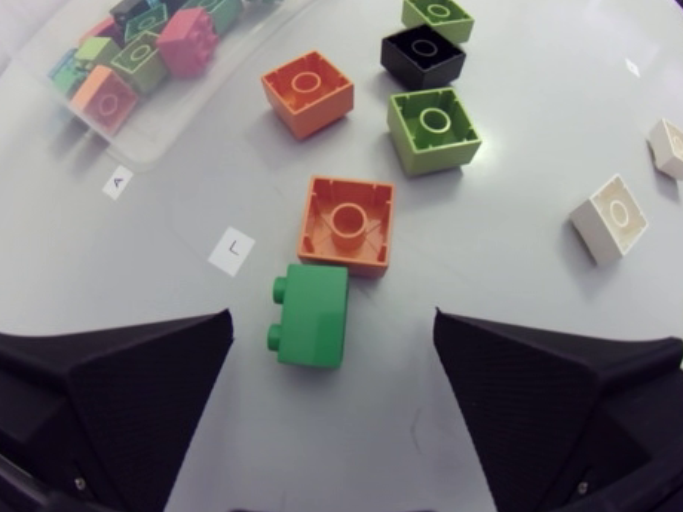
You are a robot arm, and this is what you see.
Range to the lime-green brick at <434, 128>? approximately 138 mm
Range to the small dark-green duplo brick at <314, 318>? approximately 100 mm
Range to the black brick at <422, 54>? approximately 140 mm
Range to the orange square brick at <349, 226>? approximately 127 mm
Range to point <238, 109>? approximately 159 mm
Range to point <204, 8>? approximately 113 mm
